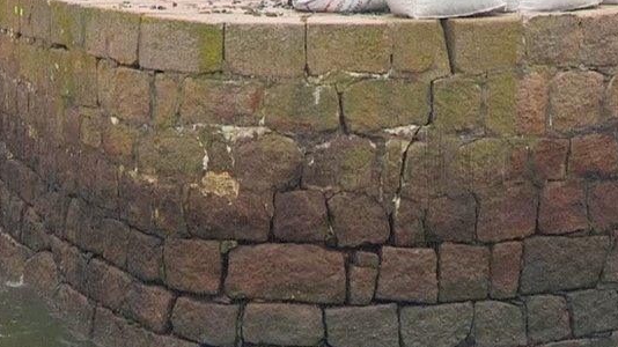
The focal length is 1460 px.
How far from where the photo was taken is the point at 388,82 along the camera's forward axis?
6.82 meters

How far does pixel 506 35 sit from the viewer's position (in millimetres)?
6959

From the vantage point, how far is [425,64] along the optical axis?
6.85 meters

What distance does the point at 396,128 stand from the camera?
6876mm

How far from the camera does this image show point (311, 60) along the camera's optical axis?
22.1 feet

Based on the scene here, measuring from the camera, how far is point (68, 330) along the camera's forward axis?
305 inches

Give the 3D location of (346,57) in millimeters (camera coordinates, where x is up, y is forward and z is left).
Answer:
(540, 6747, -174)

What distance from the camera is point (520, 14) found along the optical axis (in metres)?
7.09

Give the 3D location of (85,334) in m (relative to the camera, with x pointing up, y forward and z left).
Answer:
(-0.83, 7.59, 1.15)

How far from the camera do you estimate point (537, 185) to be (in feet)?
23.5

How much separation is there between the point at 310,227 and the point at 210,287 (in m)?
0.55

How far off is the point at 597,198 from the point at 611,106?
47cm

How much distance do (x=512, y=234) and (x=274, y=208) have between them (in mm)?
1204

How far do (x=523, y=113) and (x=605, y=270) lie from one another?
98 centimetres

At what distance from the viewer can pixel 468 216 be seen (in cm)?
705

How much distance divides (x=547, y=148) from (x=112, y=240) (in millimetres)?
2224

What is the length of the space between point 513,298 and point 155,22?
7.25 ft

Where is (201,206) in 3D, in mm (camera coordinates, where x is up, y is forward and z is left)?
(-154, 6881, 502)
